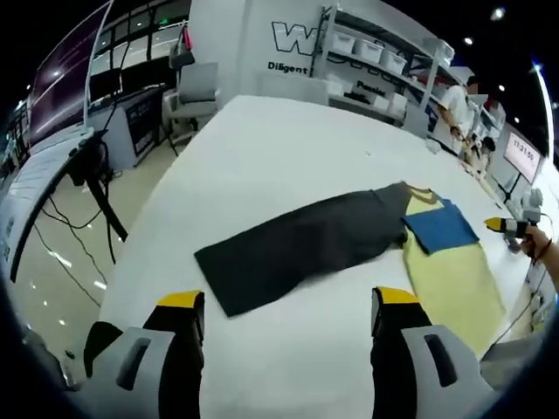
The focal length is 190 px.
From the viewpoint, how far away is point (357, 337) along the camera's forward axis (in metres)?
0.153

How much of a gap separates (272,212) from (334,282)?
13.0cm

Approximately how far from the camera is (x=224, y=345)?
0.134 meters

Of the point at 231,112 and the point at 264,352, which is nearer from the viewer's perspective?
the point at 264,352

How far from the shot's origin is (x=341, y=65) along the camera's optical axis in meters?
1.942

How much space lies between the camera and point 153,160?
163.7 centimetres

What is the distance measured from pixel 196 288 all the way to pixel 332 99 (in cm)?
265.5

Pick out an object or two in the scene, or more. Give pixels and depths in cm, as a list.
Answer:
- blue panel [441, 225]: 30.4 cm
- chair [196, 92]: 163.3 cm
- white table [262, 157]: 37.7 cm

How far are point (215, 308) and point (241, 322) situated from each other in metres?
0.030

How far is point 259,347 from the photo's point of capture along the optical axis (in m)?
0.138

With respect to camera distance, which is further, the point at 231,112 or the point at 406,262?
the point at 231,112

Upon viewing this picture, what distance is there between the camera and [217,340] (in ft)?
0.447

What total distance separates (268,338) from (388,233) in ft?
0.739

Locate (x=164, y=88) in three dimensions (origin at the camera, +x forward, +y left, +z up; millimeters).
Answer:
(1423, 1337, 1354)

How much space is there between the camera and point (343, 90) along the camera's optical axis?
1871 mm

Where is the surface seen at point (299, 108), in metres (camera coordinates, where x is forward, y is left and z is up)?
(0.752, -0.069, 0.456)

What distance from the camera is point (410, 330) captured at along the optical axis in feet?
0.176

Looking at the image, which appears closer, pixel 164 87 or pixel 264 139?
pixel 264 139
